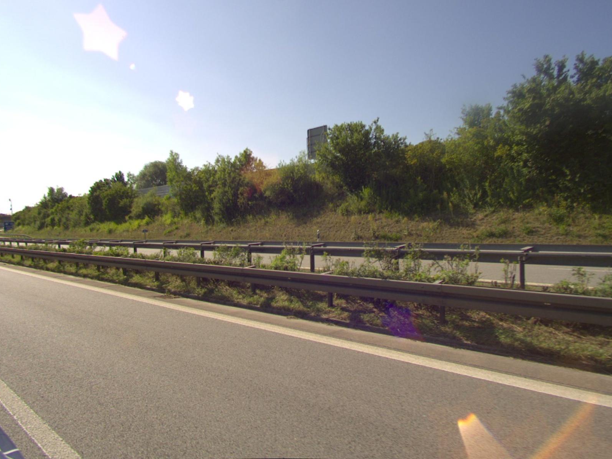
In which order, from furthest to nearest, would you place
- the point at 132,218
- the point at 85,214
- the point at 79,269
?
the point at 85,214 → the point at 132,218 → the point at 79,269

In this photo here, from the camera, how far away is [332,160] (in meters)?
30.4

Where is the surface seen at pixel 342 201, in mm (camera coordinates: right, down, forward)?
(2852, -2201, 30584)

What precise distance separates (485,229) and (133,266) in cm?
1771

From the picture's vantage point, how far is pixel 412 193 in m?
26.4

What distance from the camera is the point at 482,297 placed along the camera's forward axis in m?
4.98

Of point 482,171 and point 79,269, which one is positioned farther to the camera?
point 482,171

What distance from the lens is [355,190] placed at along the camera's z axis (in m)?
29.8

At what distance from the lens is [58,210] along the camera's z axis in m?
75.0

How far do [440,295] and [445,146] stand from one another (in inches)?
825

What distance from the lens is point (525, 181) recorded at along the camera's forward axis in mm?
21448

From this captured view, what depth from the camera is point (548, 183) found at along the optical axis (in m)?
21.4

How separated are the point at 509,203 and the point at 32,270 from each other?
24502mm

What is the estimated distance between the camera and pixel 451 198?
24.1m

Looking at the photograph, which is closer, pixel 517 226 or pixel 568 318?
pixel 568 318

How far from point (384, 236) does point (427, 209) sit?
128 inches

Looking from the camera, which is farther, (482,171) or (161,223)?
(161,223)

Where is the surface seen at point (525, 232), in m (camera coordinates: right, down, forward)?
(10.84, 0.13, 19.66)

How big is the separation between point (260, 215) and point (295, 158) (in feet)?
20.1

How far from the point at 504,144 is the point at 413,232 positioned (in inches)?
274

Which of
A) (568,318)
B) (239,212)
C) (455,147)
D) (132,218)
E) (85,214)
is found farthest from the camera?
(85,214)

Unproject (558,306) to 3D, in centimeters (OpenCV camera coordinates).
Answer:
(285, 85, 452)

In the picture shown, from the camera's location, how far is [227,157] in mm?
41307
